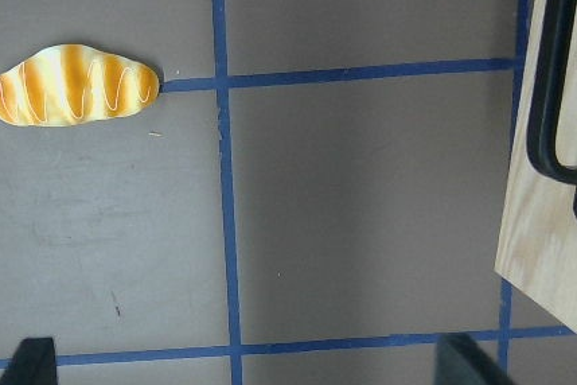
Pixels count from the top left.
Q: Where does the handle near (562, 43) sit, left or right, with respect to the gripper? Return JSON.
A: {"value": "right"}
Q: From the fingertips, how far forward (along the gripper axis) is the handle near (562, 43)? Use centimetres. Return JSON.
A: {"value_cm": 14.2}
